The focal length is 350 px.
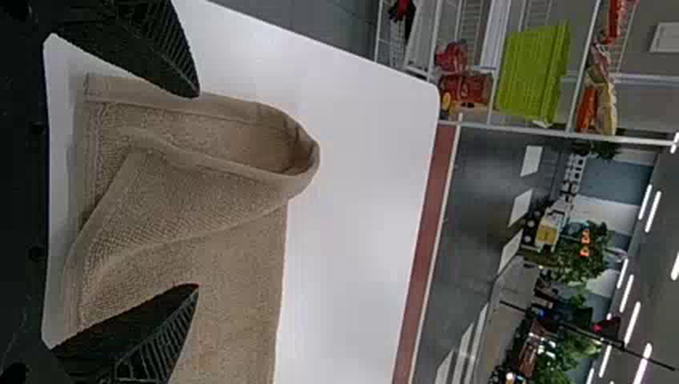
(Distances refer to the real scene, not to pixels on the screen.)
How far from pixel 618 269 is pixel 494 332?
577.3 centimetres

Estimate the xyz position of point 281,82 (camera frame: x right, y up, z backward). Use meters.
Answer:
(-0.049, 0.090, -0.288)

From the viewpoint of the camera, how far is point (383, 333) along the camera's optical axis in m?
0.580

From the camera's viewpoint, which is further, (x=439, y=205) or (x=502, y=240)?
(x=502, y=240)

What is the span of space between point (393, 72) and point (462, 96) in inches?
46.57

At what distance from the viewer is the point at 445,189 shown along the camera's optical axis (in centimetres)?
310.5

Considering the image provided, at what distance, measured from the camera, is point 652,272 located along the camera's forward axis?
797.9cm

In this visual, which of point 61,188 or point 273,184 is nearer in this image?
point 61,188

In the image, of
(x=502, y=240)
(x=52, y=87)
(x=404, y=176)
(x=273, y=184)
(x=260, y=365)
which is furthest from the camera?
(x=502, y=240)

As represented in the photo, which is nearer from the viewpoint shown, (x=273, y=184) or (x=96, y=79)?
(x=96, y=79)

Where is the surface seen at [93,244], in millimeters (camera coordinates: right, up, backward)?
(-144, -31, -202)

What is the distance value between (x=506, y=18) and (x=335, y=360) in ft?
4.919

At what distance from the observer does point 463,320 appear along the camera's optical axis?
15.661 ft

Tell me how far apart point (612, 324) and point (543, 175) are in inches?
149.38

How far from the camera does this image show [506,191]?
208.72 inches

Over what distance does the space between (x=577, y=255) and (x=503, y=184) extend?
4.295m

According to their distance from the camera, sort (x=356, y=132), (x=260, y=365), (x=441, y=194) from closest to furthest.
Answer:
(x=260, y=365)
(x=356, y=132)
(x=441, y=194)

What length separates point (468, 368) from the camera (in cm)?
586.4

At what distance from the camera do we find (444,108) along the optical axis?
1.517 m

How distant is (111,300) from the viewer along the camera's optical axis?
21.6 cm

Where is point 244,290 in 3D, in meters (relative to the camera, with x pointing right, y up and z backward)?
(-0.084, -0.088, -0.305)

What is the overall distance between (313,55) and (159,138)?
0.158 meters

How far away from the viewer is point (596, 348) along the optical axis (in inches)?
369.79
